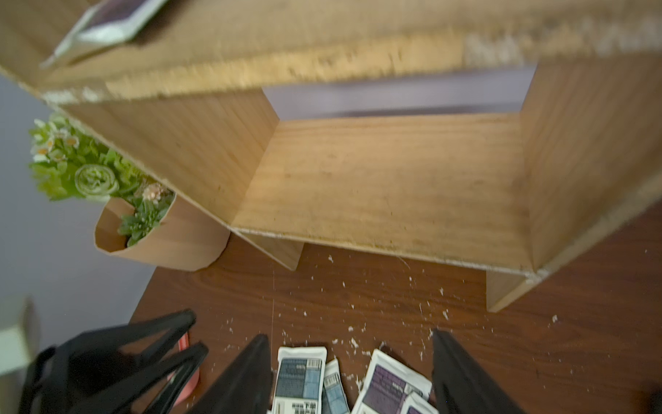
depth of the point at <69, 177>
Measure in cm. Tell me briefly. The point at <69, 177> lies at roughly 40.7 centimeters from the camera.
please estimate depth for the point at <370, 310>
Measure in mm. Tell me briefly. The point at <370, 310> lies at roughly 477 millimeters from the camera.
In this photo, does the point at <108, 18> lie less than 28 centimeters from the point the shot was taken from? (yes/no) Yes.
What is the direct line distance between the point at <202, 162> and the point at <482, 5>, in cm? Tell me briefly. The 3D distance between the point at <202, 162> and the point at <482, 5> comes to 32.8 centimeters.
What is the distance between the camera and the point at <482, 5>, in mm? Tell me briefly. The range from the camera to the point at <482, 5> is 80 millimeters.
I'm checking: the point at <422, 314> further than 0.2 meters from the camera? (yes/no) Yes.
